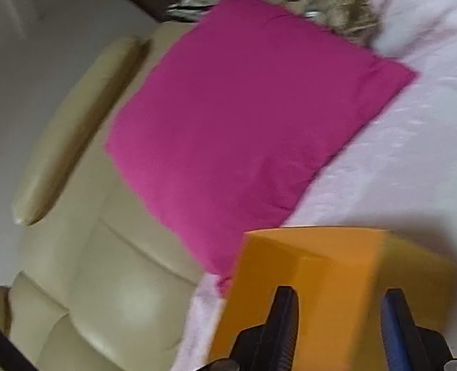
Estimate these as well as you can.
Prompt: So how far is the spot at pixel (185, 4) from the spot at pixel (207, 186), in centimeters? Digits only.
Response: 65.5

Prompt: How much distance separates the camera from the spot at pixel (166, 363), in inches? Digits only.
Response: 23.8

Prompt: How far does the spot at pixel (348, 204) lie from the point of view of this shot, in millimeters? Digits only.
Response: 357

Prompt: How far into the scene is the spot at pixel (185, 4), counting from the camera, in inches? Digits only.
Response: 36.1

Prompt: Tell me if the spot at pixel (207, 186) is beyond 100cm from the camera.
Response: No.

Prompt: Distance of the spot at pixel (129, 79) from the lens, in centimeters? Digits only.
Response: 83.7

